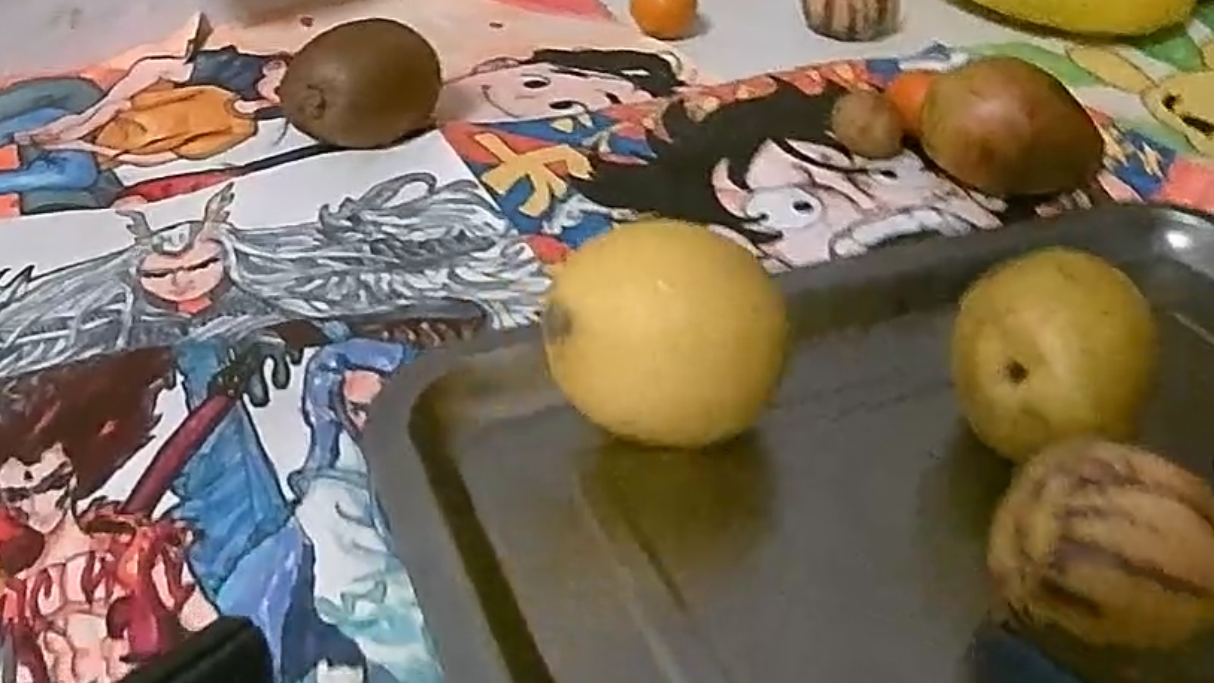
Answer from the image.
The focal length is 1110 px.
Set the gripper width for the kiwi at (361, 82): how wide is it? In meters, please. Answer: About 0.064 m across.
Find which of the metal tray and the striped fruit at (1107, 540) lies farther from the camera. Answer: The farther one is the metal tray.
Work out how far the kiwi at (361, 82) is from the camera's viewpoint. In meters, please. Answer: Around 0.398 m.
